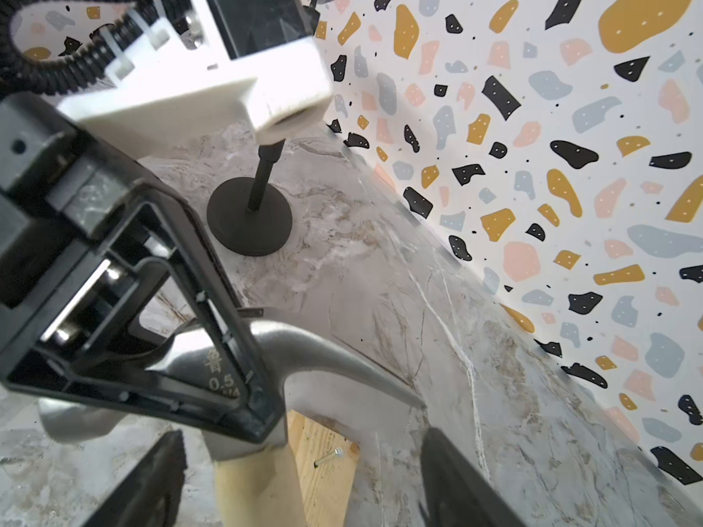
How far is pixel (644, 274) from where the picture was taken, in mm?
Looking through the camera, pixel (644, 274) is about 480 millimetres away.
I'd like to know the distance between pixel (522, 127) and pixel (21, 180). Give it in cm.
The straight-line distance between pixel (522, 127) and pixel (21, 180) is 52.2 centimetres.
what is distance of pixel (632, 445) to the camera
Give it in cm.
Pixel (632, 445) sits 56.8 centimetres from the camera.
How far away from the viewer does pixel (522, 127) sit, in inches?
In camera coordinates, pixel (522, 127) has a depth of 18.8 inches.
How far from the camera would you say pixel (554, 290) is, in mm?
The camera sees pixel (554, 290) at a depth of 555 millimetres.
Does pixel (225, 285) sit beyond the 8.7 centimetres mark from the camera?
Yes.
